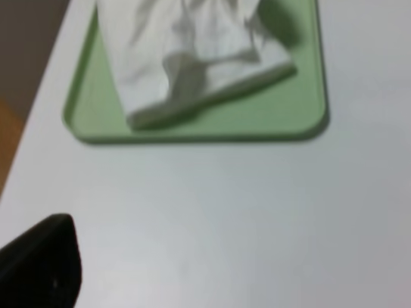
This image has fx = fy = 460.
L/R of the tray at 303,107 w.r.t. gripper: right
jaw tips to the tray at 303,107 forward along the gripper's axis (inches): 10.3
